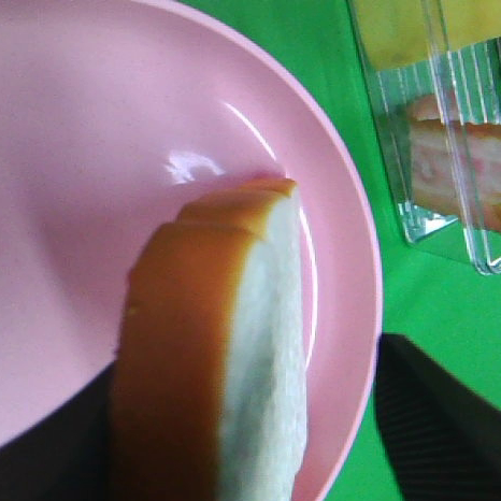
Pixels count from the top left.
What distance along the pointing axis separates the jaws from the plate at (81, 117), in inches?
About 3 in.
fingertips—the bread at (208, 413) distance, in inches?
About 2 in.
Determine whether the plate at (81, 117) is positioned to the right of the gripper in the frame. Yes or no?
No.
